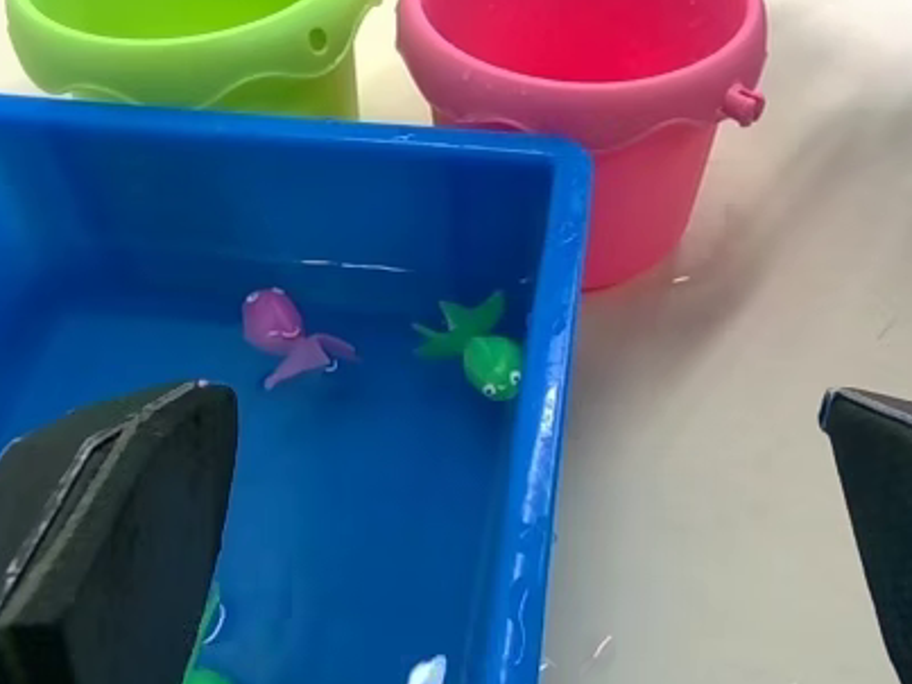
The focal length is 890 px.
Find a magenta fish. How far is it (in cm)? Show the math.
Location: (270, 318)
Opposite edges: (276, 287), (310, 369)
Span in the image = sqrt((310 - 276)**2 + (369 - 287)**2) = 89 px
Physical span ~ 2.8 cm
Depth = focal length * physical span / span in the image = 890 * 2.8 / 89 = 28.0 cm
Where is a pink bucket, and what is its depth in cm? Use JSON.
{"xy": [596, 26], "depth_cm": 31.7}
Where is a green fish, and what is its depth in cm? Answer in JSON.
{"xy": [492, 358], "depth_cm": 25.0}
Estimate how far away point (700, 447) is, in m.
0.27
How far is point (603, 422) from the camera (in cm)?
27.3
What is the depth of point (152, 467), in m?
0.07
